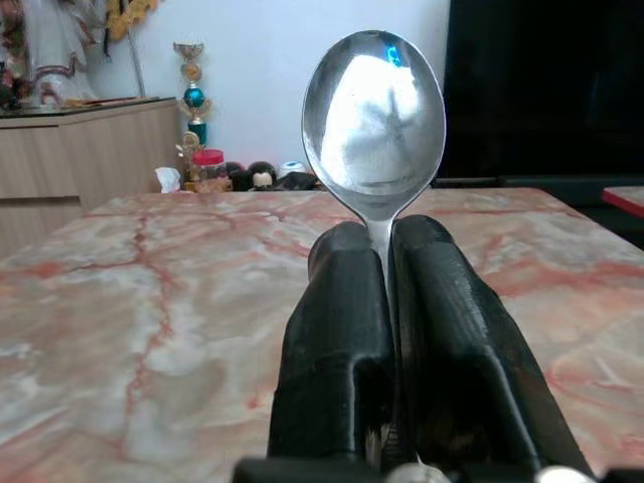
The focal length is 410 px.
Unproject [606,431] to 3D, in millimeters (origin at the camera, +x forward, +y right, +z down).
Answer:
(269, 194, 132)

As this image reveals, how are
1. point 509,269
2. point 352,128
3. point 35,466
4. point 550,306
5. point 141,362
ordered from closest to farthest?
point 352,128
point 35,466
point 141,362
point 550,306
point 509,269

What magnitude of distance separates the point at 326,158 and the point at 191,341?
0.32 meters

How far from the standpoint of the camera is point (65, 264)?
55.1 centimetres

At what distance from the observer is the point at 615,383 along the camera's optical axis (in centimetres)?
30.8

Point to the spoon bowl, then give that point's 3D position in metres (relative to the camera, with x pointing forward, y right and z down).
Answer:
(373,114), at (0.112, 0.015, -0.035)

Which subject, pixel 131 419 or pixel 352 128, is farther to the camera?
pixel 131 419

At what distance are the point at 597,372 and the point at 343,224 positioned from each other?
1.083 ft

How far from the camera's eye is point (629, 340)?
1.169 ft

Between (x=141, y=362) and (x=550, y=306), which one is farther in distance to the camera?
(x=550, y=306)

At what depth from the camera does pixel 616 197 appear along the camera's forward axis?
0.75 m

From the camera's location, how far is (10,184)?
885 mm

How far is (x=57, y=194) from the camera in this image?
2.913 feet

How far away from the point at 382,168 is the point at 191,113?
54.35 inches

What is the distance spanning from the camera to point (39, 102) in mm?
1057

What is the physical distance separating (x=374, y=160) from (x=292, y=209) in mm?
641

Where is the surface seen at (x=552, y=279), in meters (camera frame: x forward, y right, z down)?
(0.467, 0.274, 0.049)

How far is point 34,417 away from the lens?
0.30m
